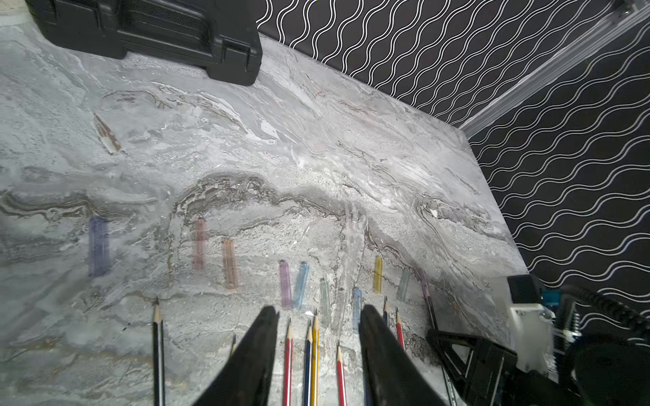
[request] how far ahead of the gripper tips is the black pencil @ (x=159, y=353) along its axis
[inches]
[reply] 1.8 inches.
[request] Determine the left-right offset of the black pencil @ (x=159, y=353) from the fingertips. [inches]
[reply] Left by 5.1 inches.
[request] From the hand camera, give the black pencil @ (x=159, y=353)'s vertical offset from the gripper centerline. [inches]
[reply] Down by 4.0 inches.
